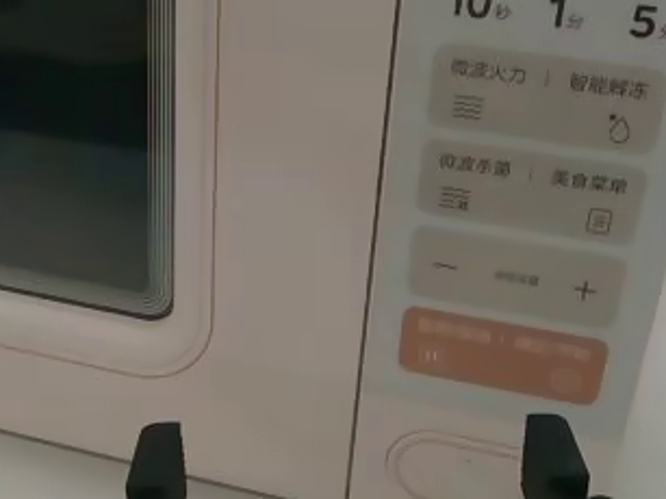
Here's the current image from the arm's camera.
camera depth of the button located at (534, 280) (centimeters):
23
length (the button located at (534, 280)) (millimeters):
56
